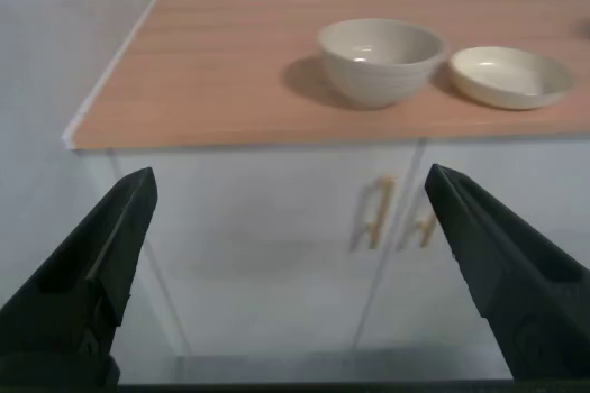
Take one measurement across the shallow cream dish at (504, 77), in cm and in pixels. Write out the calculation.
Actual size ≈ 14.9 cm
Endpoints: (452, 73), (571, 84)
Size in pixels = √((571 - 452)² + (84 - 73)²) = 120 px
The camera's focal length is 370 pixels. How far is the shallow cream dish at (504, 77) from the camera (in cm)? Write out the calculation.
Distance from the camera = focal length · actual size / size in pixels = 370 · 14.9 / 120 = 45.9 cm
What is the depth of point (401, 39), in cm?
47.6
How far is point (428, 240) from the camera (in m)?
0.562
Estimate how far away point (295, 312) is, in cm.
72.1
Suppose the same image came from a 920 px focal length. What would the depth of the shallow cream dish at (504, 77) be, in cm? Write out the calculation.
Distance from the camera = focal length · actual size / size in pixels = 920 · 14.9 / 120 = 114.2 cm
